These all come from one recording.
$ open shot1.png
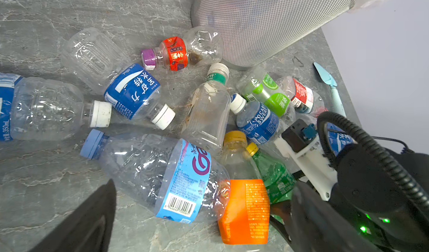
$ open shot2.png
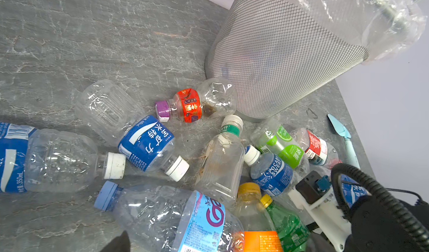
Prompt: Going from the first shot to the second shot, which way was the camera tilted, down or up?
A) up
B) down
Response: A

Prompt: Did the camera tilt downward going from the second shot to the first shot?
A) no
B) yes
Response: B

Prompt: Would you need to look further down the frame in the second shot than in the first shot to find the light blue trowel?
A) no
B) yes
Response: B

